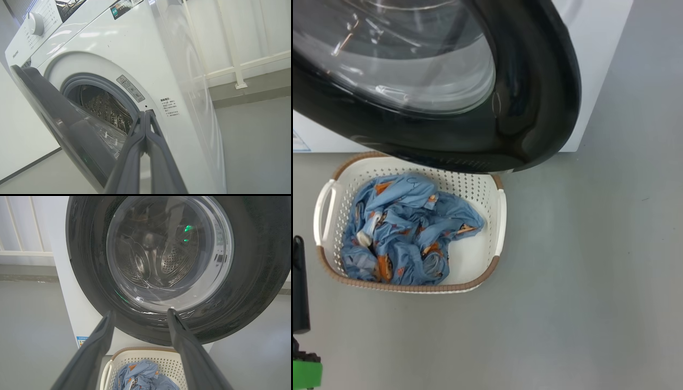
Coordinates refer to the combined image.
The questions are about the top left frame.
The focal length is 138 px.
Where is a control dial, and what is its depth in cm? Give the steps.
Pixel: (35, 23)
Edge pixels: (35, 13), (37, 35)
Size in pixels = √((37 − 35)² + (35 − 13)²) = 22 px
Real size ≈ 5.1 cm
Depth = focal length × real size ÷ size in pixels = 138 × 5.1 ÷ 22 = 32.0 cm
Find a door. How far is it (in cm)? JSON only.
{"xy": [54, 104], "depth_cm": 17.6}
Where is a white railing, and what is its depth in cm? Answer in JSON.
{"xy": [242, 65], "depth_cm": 82.1}
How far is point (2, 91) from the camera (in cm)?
126.3
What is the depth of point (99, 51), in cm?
29.6
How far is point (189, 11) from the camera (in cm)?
84.1
